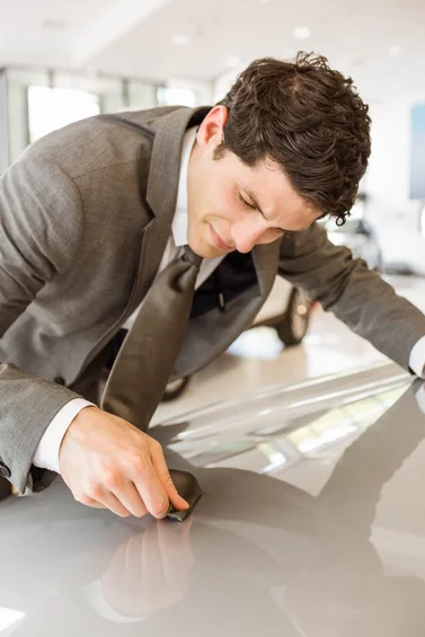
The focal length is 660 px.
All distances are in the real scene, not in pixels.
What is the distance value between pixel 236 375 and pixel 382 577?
3106 millimetres

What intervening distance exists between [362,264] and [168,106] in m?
0.54

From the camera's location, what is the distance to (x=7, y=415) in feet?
2.41

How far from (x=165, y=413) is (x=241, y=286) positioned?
171 centimetres

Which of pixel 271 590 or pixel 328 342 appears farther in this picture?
pixel 328 342

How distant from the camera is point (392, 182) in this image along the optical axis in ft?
36.8

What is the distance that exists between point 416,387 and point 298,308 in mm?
3145

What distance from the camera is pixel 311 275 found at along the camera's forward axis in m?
1.44

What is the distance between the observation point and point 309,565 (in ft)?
1.81

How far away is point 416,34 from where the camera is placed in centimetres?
755

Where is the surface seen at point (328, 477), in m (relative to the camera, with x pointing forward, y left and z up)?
(0.73, -0.13, -0.18)

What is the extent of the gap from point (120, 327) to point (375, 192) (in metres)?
11.0

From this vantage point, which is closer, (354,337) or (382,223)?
(354,337)

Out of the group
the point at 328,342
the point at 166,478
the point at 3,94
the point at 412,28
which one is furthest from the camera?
the point at 3,94

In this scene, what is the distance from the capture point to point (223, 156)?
3.14 feet

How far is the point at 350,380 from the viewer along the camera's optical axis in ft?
3.67

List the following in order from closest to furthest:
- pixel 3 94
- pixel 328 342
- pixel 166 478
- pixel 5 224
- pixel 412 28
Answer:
1. pixel 166 478
2. pixel 5 224
3. pixel 328 342
4. pixel 412 28
5. pixel 3 94

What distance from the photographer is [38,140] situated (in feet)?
3.29

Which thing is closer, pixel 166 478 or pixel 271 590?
pixel 271 590

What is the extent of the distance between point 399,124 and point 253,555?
11.4 meters

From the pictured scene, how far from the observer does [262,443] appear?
0.83 m

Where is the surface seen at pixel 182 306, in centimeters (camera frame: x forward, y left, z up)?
(107, 5, 2)

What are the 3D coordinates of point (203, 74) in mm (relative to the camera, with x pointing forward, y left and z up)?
(10765, 146, 3936)
